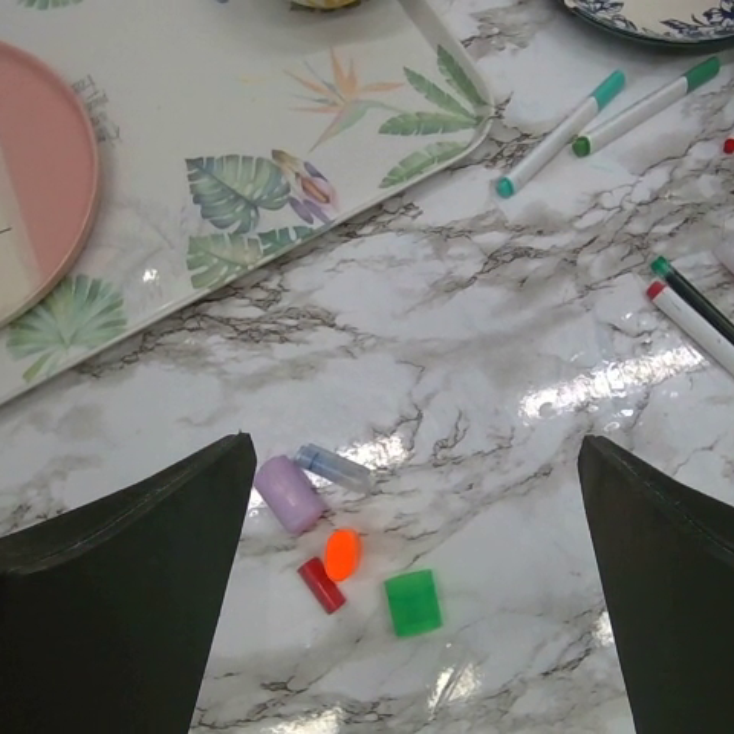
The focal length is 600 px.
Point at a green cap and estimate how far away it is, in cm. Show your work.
Position in the image: (412, 595)
Edges: (407, 574), (420, 633)
Span in pixels = √((420 - 407)² + (633 - 574)²) = 60 px
Actual span ≈ 3.1 cm
Depth = focal length × actual span / span in pixels = 600 × 3.1 / 60 = 31.0 cm
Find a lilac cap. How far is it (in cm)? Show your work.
Position in the image: (282, 482)
Edges: (266, 463), (312, 524)
Span in pixels = √((312 - 266)² + (524 - 463)²) = 76 px
Actual span ≈ 4.2 cm
Depth = focal length × actual span / span in pixels = 600 × 4.2 / 76 = 33.2 cm
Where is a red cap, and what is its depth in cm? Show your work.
Position in the image: (312, 574)
Edges: (306, 561), (337, 607)
Span in pixels = √((337 - 306)² + (607 - 561)²) = 55 px
Actual span ≈ 2.9 cm
Depth = focal length × actual span / span in pixels = 600 × 2.9 / 55 = 31.6 cm
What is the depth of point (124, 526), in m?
0.090
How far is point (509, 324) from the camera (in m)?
0.369
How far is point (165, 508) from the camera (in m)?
0.103
